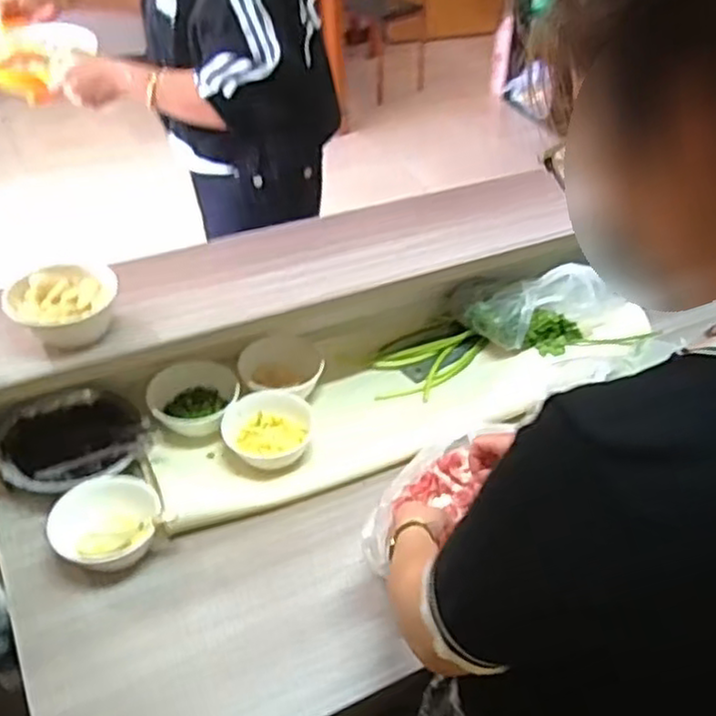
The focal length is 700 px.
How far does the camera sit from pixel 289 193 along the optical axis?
1448 mm

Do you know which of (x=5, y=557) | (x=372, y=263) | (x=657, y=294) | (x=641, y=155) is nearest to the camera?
(x=641, y=155)

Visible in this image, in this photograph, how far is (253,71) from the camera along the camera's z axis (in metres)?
1.20

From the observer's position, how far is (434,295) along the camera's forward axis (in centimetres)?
119.1

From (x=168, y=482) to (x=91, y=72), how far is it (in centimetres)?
70.6

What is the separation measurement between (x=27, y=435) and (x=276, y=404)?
0.33m

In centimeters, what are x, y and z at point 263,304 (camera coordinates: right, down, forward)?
(-12.6, -6.8, 101.8)

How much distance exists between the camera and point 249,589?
0.84 metres

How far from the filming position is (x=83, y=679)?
75.0 cm

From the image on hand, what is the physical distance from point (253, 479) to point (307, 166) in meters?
0.71

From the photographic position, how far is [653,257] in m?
0.40

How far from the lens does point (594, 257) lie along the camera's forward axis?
0.45 meters

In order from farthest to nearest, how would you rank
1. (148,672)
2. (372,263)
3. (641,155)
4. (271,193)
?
(271,193) > (372,263) > (148,672) > (641,155)

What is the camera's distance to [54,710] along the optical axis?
722 mm

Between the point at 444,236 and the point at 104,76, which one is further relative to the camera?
the point at 104,76

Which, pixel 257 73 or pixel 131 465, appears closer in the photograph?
pixel 131 465

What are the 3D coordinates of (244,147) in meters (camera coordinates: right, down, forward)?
(-0.198, -0.371, 1.381)

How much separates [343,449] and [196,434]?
0.669 feet

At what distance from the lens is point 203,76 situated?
1.20 m

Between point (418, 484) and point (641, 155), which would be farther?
point (418, 484)

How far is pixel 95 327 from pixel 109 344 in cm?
2.6

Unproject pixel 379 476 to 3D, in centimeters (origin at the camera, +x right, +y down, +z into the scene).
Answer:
(3.2, 16.6, 95.5)

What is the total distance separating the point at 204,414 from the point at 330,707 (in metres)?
0.47
